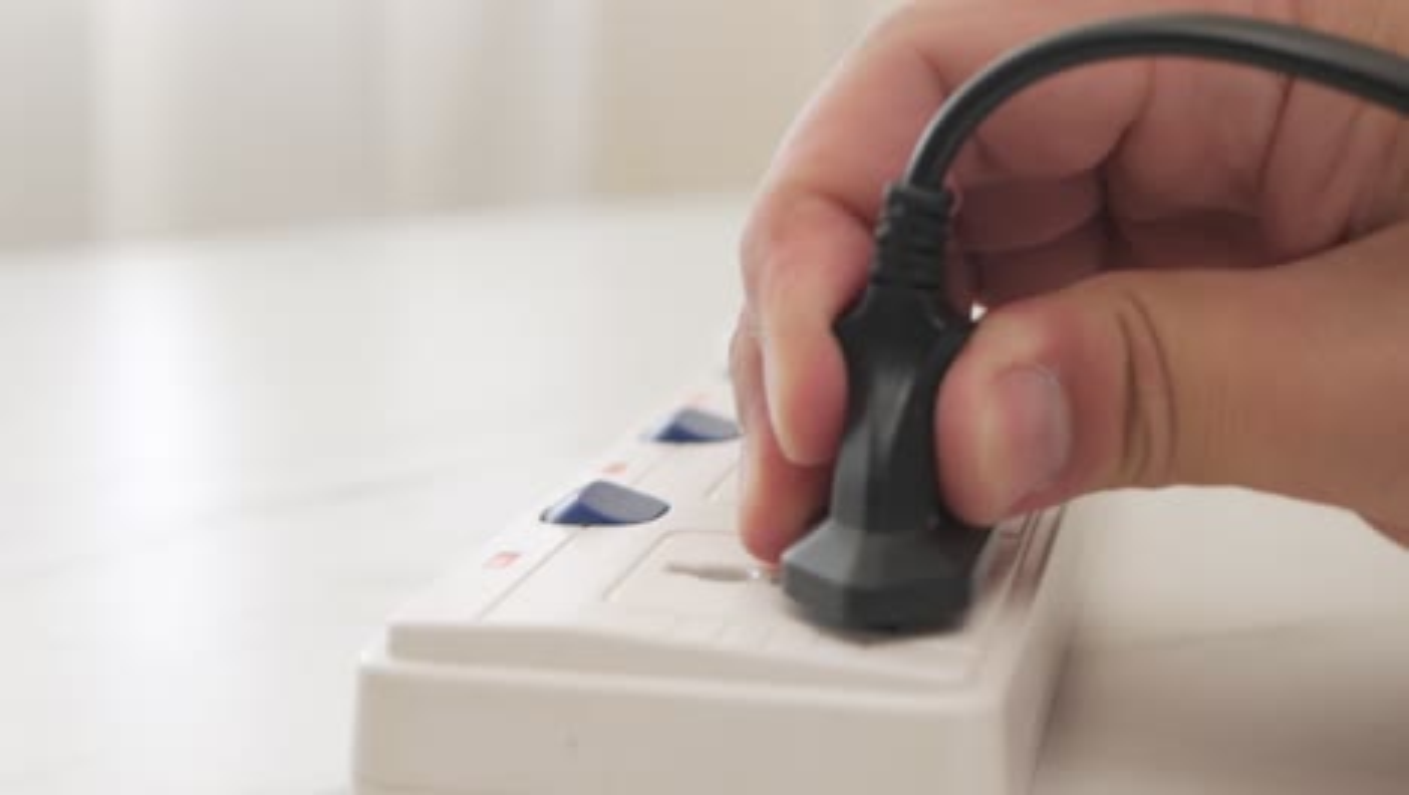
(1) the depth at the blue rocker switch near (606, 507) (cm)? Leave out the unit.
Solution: 41
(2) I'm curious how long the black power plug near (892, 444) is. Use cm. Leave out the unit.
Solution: 5
